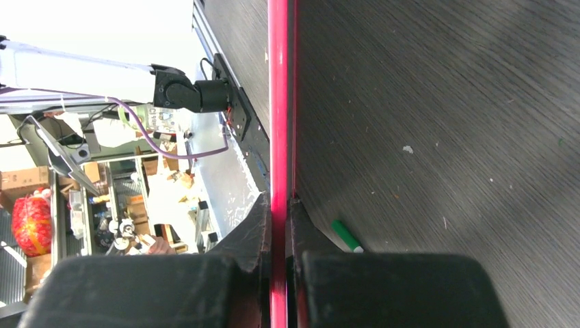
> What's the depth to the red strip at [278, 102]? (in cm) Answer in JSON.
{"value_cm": 9.8}
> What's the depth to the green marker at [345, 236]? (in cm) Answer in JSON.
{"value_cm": 33.1}
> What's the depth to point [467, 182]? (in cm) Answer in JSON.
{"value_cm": 20.8}
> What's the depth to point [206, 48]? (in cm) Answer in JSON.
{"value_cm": 69.4}
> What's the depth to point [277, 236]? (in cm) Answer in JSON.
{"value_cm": 9.9}
